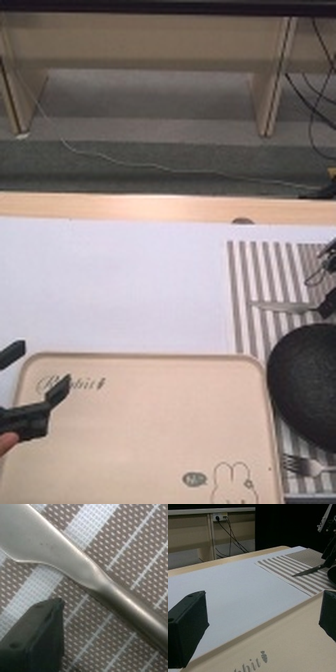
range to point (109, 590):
11 cm
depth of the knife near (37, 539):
12 cm
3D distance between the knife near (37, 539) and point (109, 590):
4 cm
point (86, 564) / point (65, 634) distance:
3 cm
